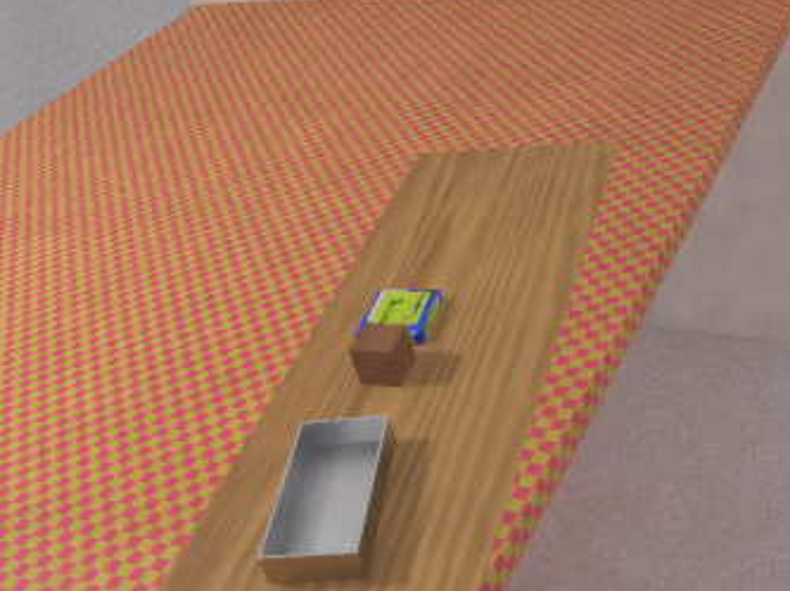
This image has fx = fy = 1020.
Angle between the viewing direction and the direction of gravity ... 58°
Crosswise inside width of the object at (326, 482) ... 2.8 inches
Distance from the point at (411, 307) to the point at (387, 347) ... 4.0 inches
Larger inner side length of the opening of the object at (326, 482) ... 5.6 inches
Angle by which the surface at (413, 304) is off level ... 1°
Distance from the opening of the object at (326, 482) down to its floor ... 1.0 inches
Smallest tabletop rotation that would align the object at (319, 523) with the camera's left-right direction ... 81°
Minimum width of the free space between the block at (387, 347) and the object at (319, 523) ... 2.7 inches
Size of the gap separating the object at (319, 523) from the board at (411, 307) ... 5.0 inches
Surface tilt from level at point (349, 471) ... 0°
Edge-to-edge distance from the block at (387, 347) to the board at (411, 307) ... 0.7 inches
